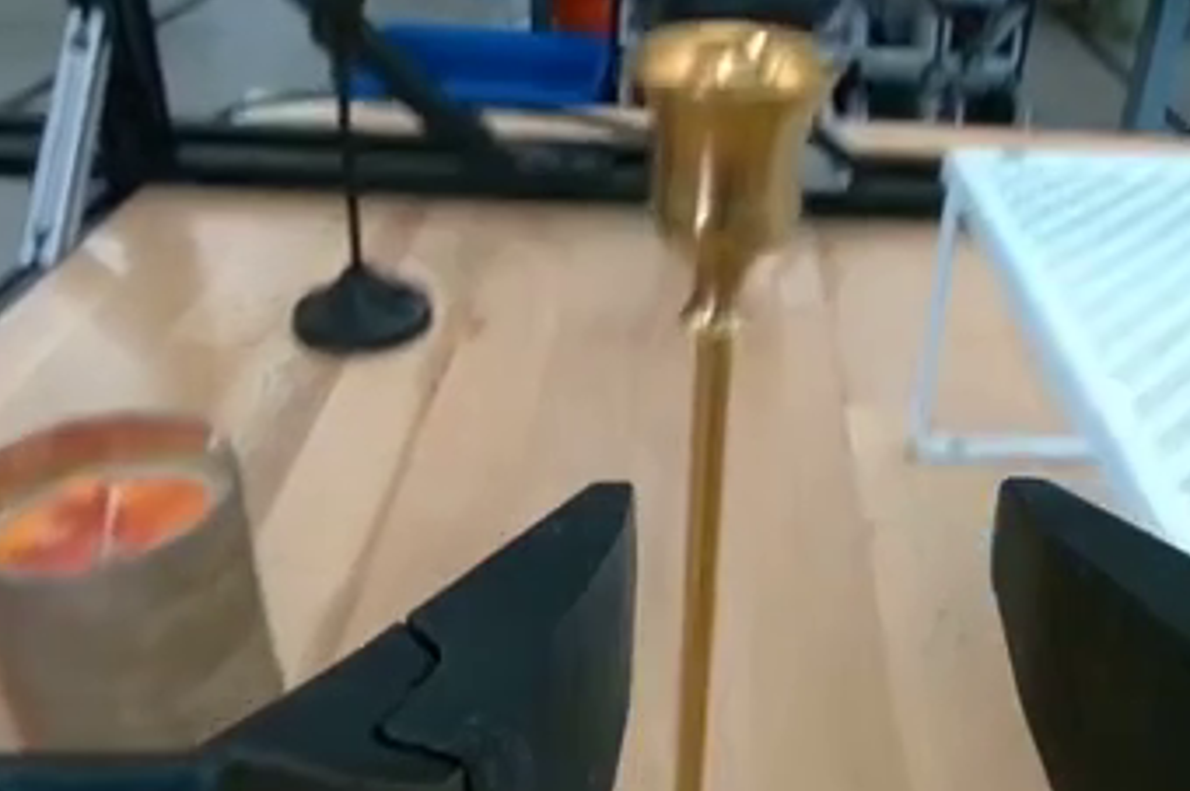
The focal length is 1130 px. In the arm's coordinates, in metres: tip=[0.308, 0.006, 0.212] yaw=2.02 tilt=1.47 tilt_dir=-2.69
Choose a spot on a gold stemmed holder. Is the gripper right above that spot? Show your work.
Gold stemmed holder: at (736, 78)
Going straight down, the gripper lands: below the picture
Gap right in the picture ≈ -0.008 m
Gap up in the picture ≈ 0.071 m
Picture right, in the arm's axes = (cos(yaw), sin(yaw)) = (cos(2.02), sin(2.02)) = (-0.434, 0.901)
Picture up, in the arm's axes = (-sin(yaw), cos(yaw)) = (-0.901, -0.434)
Move = gap right · picture right + gap up · picture up = -0.008 · (-0.434, 0.901) + 0.071 · (-0.901, -0.434) = (-0.060, -0.038) m
New position = tip + move = (0.308, 0.006) + (-0.060, -0.038) = (0.248, -0.032) m
Distance to move = √((-0.060)² + (-0.038)²) = 0.071 m
Lined up (within 0.02 m)? 0.071 ≥ 0.02, so no
